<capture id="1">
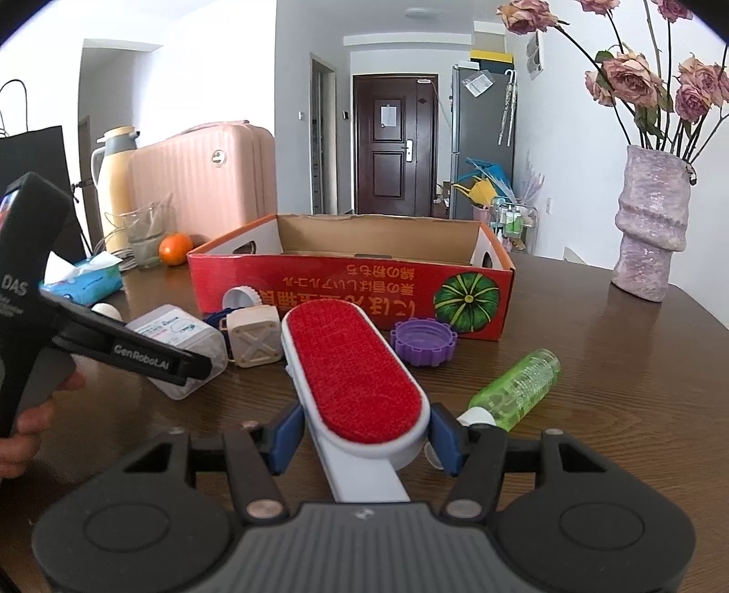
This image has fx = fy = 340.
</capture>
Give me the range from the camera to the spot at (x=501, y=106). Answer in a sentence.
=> The camera is 231.6 centimetres from the spot at (x=501, y=106).
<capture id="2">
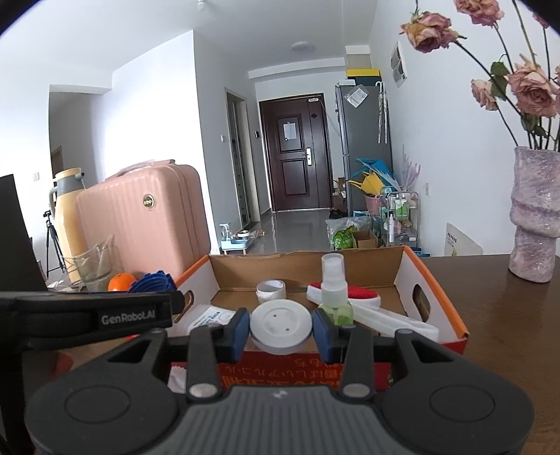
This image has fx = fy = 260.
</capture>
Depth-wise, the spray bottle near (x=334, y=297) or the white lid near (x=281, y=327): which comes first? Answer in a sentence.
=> The white lid is nearer.
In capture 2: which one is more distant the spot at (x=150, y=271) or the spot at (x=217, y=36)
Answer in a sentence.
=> It's the spot at (x=217, y=36).
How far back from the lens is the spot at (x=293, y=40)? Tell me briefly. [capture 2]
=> About 275.5 centimetres from the camera.
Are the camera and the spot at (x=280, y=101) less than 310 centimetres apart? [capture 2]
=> No
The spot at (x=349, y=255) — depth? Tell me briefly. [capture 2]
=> Roughly 39.7 centimetres from the viewpoint.
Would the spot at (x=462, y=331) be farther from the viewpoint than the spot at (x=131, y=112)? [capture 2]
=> No
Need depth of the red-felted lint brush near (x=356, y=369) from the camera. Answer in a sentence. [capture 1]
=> The depth is 15.0 centimetres.
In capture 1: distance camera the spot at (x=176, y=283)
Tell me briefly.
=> 45.9 centimetres from the camera.
